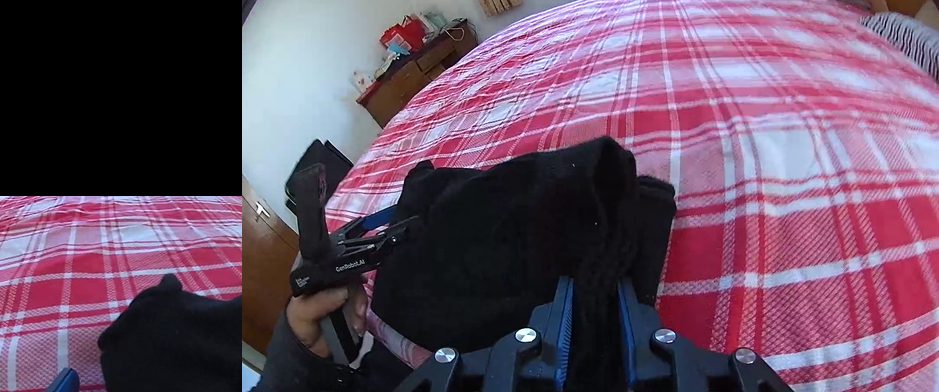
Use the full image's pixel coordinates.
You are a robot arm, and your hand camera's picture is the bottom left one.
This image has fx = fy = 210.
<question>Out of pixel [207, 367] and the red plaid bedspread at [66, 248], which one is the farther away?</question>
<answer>The red plaid bedspread at [66, 248], I'd say.</answer>
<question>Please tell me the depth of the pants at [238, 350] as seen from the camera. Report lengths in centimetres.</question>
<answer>9.2 centimetres or so.</answer>
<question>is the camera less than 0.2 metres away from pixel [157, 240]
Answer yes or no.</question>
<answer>no</answer>
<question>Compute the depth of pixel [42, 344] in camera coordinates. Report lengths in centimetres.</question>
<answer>I'd estimate 13.8 centimetres.</answer>
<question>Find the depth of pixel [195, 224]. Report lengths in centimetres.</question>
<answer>The camera is 27.7 centimetres from pixel [195, 224].</answer>
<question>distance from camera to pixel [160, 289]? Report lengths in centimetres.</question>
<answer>Maybe 11.1 centimetres.</answer>
